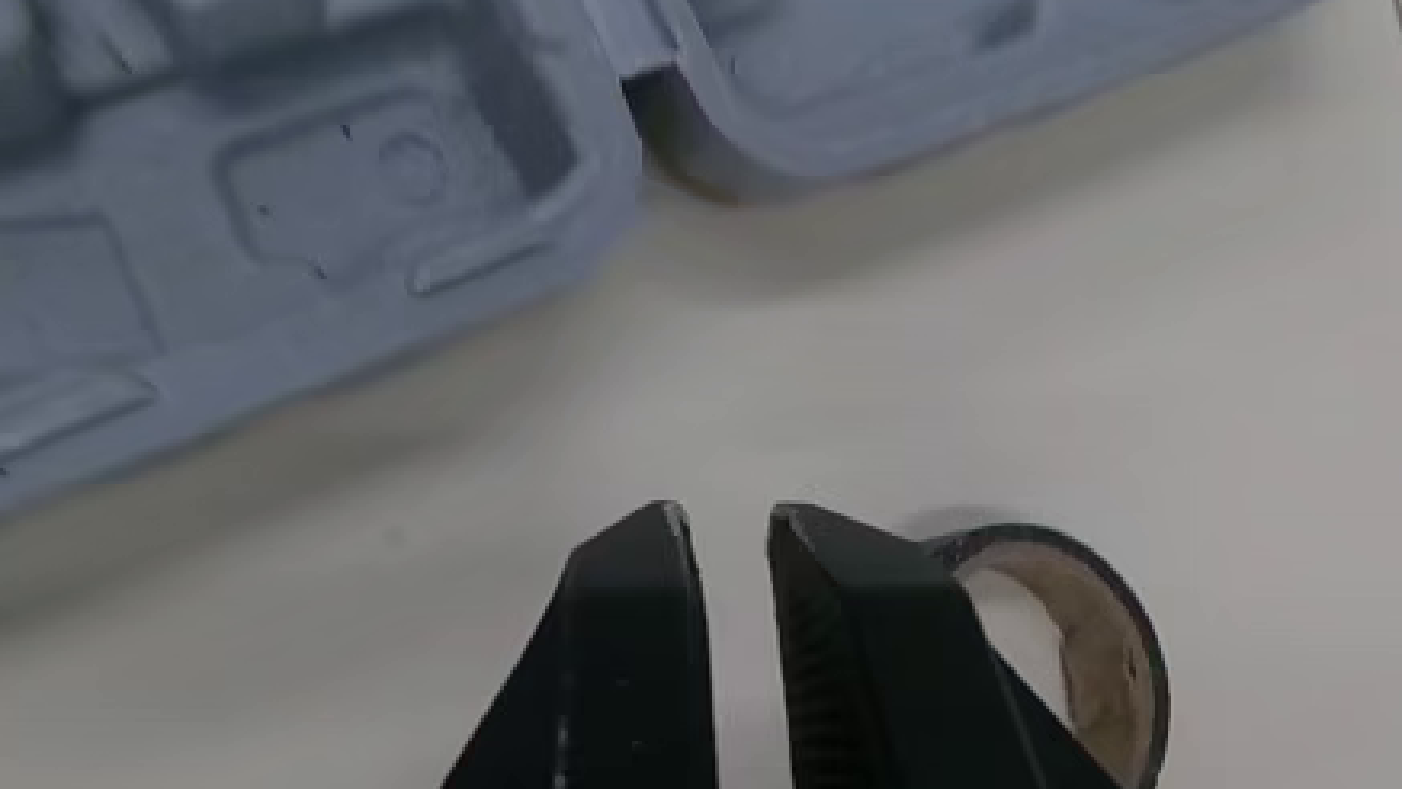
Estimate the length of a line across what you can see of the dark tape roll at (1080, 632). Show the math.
Physical size ≈ 3.5 cm
Edge pixels: (996, 524), (1166, 744)
Size in the image = sqrt((1166 - 996)^2 + (744 - 524)^2) = 278 px
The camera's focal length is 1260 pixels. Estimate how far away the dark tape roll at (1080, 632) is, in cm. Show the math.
Depth = focal length * physical size / size in the image = 1260 * 3.5 / 278 = 15.9 cm
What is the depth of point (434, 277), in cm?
12.7
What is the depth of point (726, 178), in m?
0.150
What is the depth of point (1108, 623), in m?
0.158
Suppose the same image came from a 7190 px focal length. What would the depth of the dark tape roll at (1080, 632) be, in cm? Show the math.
Depth = focal length * physical size / size in the image = 7190 * 3.5 / 278 = 90.5 cm
